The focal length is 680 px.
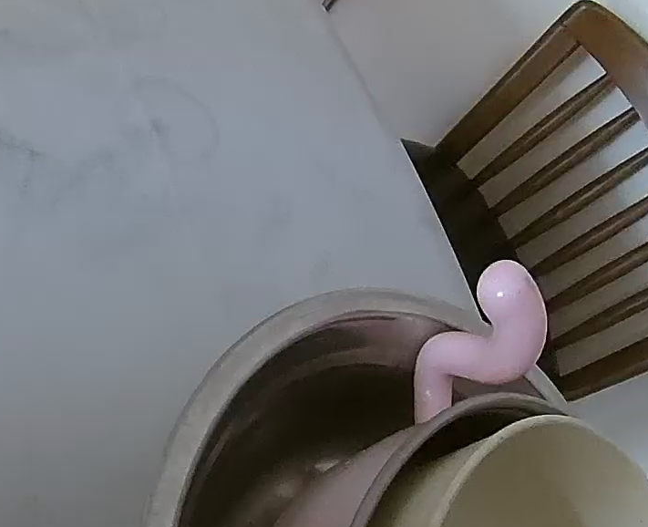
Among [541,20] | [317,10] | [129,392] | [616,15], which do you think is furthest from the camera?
[541,20]

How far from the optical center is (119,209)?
23.7cm

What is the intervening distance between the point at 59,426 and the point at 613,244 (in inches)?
33.62

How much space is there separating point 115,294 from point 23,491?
0.243ft

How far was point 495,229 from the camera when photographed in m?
0.97

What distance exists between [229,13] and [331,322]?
230 mm

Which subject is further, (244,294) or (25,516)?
(244,294)

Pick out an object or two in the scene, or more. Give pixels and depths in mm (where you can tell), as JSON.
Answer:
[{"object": "curly handle", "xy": [491, 341]}, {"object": "steel bowl", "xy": [210, 378]}, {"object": "pink bowl", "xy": [308, 524]}, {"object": "wooden chair", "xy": [619, 186], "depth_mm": 878}]

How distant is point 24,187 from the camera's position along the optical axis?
0.720 ft

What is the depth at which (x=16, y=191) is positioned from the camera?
0.713ft

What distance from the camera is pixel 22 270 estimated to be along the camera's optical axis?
0.20 meters

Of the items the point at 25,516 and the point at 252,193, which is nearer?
the point at 25,516

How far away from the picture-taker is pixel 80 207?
0.23m

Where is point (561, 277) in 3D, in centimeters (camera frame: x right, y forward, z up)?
(34.1, 93.6, -0.7)

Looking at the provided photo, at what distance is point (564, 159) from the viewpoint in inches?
36.06

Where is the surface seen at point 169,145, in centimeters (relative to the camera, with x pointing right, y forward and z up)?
(-5.9, 26.6, 4.8)

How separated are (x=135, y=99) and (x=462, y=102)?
0.90m

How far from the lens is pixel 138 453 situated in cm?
19.5
